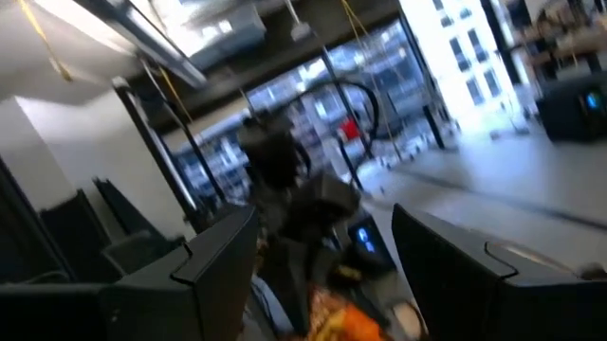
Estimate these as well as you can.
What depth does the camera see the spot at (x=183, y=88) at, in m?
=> about 4.65 metres
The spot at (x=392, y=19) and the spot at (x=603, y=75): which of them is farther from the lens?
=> the spot at (x=392, y=19)
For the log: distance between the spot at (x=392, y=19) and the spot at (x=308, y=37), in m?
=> about 1.31 metres
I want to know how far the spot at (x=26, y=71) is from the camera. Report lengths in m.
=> about 3.24 metres
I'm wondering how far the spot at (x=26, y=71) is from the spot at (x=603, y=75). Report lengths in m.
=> about 5.63 metres
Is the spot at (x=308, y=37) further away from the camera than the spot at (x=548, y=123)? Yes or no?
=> yes
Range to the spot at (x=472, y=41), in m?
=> about 4.36 metres
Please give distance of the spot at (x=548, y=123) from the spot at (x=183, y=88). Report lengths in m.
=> about 4.65 metres
